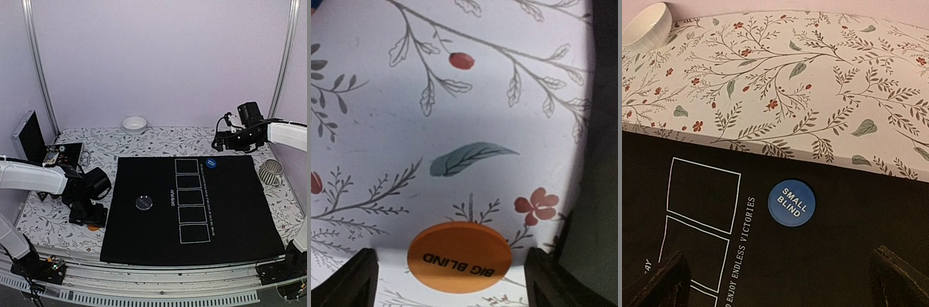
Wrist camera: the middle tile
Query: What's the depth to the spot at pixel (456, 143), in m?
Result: About 0.075 metres from the camera.
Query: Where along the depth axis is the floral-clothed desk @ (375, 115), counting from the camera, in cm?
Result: 7.1 centimetres, roughly.
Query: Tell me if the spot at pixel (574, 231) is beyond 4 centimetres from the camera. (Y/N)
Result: Y.
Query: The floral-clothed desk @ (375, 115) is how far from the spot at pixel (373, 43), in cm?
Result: Approximately 2.5 centimetres.
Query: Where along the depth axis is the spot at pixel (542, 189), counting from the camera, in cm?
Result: The camera is 8.3 centimetres from the spot at pixel (542, 189).
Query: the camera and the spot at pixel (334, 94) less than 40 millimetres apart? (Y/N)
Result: N.
